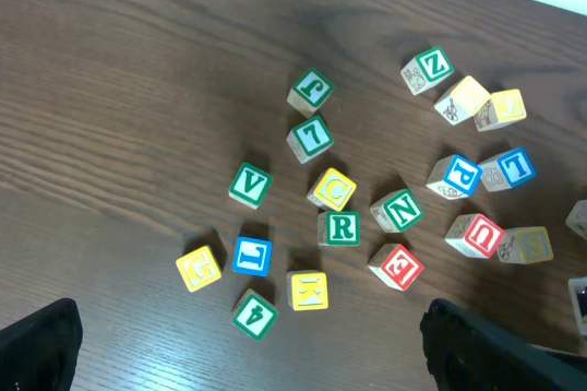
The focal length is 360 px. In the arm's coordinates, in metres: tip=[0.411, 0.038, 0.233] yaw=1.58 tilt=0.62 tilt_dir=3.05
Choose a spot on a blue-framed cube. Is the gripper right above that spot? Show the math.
Blue-framed cube: at (250, 263)
Spot straight below the gripper: (228, 271)
Error right in the image ≈ 0.018 m
Error up in the image ≈ 0.008 m
Image right, in the arm's axes = (cos(yaw), sin(yaw)) = (cos(1.58), sin(1.58)) = (-0.009, 1.000)
Image up, in the arm's axes = (-sin(yaw), cos(yaw)) = (-1.000, -0.009)
Move = error right × image right + error up × image up = 0.018 × (-0.009, 1.000) + 0.008 × (-1.000, -0.009) = (-0.008, 0.018) m
New position = tip + move = (0.411, 0.038) + (-0.008, 0.018) = (0.403, 0.056) m
Length of the move = √((-0.008)² + 0.018²) = 0.01970 m
Lined up (within 0.02 m)? 0.01970 < 0.02, so yes
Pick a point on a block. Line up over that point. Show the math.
Block: at (395, 265)
Spot straight below the gripper: (228, 271)
Error right in the image ≈ 0.146 m
Error up in the image ≈ 0.007 m
Image right, in the arm's axes = (cos(yaw), sin(yaw)) = (cos(1.58), sin(1.58)) = (-0.009, 1.000)
Image up, in the arm's axes = (-sin(yaw), cos(yaw)) = (-1.000, -0.009)
Move = error right × image right + error up × image up = 0.146 × (-0.009, 1.000) + 0.007 × (-1.000, -0.009) = (-0.008, 0.146) m
New position = tip + move = (0.411, 0.038) + (-0.008, 0.146) = (0.403, 0.184) m
Length of the move = √((-0.008)² + 0.146²) = 0.146 m
Lined up to begin with (within 0.02 m)? 0.146 ≥ 0.02, so no
